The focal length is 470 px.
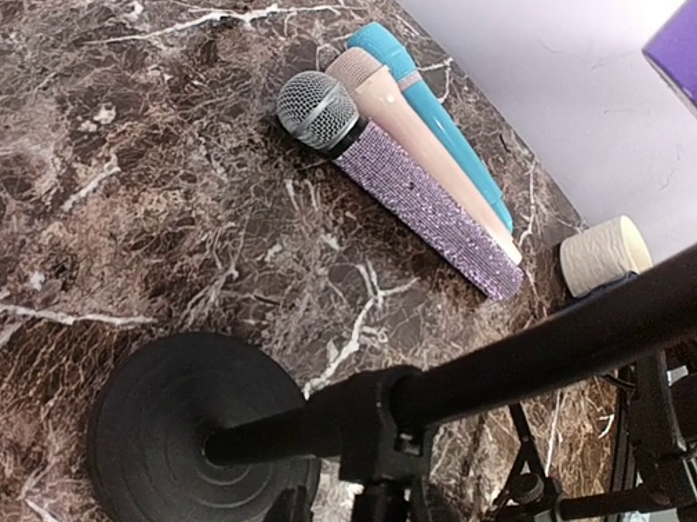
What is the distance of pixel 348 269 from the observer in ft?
1.017

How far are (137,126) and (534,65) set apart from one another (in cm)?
55.2

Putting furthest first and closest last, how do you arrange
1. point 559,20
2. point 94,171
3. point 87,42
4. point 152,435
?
1. point 559,20
2. point 87,42
3. point 94,171
4. point 152,435

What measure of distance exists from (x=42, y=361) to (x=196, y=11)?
0.281m

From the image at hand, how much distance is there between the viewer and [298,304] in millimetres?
276

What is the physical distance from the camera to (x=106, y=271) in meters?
0.212

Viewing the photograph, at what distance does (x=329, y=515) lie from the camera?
0.753ft

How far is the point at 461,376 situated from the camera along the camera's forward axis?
87 millimetres

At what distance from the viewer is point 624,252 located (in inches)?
17.53

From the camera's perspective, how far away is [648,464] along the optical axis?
12.7cm

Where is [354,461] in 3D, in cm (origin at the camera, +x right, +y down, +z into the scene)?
(0.1, 4.2, 9.3)

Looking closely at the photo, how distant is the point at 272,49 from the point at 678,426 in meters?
0.369

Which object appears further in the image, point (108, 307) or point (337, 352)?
point (337, 352)

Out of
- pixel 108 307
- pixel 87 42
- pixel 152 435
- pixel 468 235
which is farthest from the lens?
pixel 468 235

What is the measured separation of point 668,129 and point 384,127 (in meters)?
0.479

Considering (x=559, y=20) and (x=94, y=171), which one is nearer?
(x=94, y=171)

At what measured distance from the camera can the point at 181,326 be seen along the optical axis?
0.226 m

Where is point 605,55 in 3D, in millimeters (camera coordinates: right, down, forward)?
(351, -278, 539)

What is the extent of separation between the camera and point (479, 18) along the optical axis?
588 millimetres

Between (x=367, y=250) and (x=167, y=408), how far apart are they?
0.180 metres

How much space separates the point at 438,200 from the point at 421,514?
0.906ft

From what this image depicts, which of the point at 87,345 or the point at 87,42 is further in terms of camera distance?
the point at 87,42

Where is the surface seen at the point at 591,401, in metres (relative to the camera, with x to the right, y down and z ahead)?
(0.257, 0.149, 0.442)
